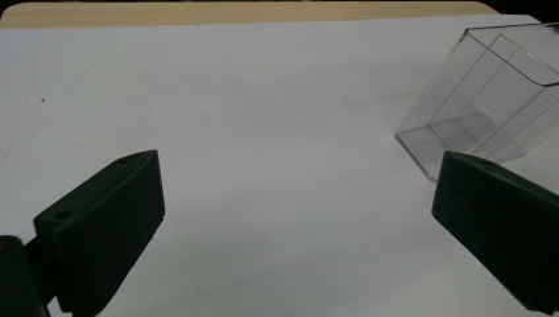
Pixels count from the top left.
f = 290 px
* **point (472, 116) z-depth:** 20.1 cm.
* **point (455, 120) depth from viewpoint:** 21.4 cm.
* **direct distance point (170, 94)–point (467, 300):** 27.2 cm.
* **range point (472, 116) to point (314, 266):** 15.2 cm.
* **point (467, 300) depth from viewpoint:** 18.2 cm.
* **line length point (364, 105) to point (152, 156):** 24.8 cm.
